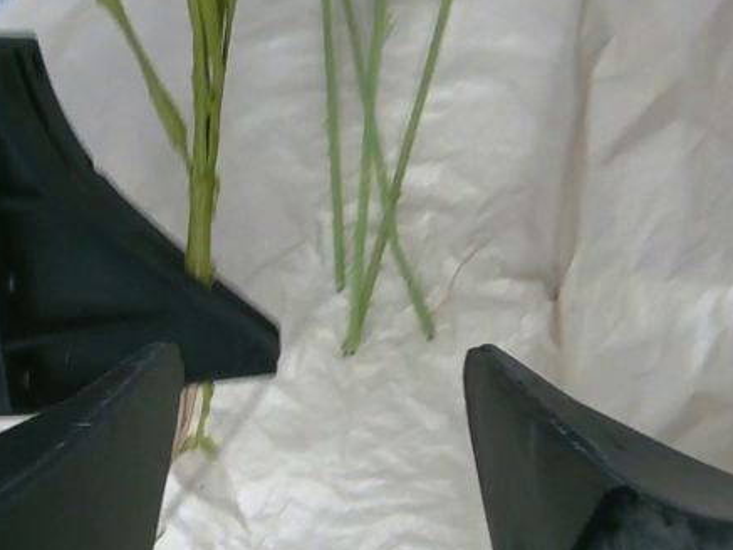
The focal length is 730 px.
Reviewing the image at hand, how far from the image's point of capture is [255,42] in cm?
43.2

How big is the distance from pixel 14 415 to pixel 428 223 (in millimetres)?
246

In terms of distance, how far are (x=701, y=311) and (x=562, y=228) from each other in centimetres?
10.6

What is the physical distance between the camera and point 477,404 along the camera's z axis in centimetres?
14.2

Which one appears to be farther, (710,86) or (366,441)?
(366,441)

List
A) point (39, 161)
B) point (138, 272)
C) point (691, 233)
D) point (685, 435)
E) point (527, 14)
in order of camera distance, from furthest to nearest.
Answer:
point (527, 14), point (691, 233), point (685, 435), point (138, 272), point (39, 161)

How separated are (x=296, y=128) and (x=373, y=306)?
11.3cm

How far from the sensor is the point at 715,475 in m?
0.09

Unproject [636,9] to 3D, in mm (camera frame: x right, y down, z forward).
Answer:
(138, -137, 379)

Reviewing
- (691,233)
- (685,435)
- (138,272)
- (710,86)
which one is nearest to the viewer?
(138,272)

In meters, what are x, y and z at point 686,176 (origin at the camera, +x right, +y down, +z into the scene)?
(0.132, -0.041, 0.306)

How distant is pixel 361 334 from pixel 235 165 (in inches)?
4.84

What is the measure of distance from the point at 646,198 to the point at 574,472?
249 mm

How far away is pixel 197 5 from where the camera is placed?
0.603 feet

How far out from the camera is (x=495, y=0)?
16.45 inches

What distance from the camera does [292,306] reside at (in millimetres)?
394

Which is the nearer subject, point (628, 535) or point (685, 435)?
point (628, 535)

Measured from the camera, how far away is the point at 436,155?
0.40 meters

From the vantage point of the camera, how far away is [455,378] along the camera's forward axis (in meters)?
0.38

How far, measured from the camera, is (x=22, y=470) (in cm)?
8.0

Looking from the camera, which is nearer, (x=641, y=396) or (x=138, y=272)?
(x=138, y=272)

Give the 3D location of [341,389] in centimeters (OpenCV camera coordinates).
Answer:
(-1.4, 6.1, 38.5)

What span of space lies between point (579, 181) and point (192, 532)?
0.26m
